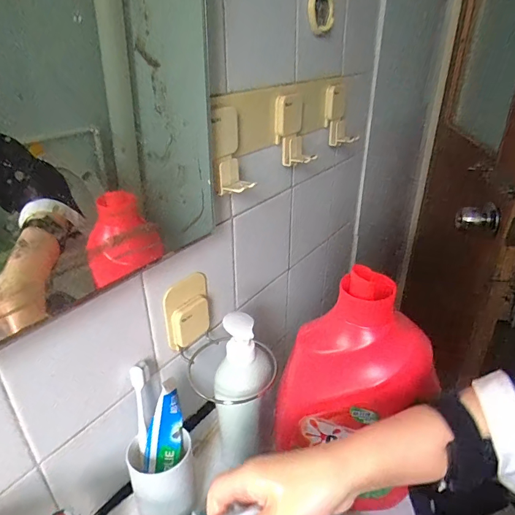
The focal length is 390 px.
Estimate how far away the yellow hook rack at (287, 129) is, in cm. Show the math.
Endpoints: (212, 161), (359, 136)
Physical size ≈ 20.8 cm
Apparent size = √((359 - 212)² + (161 - 136)²) = 149 px
Distance from the camera = focal length × physical size / apparent size = 390 × 20.8 / 149 = 54.4 cm
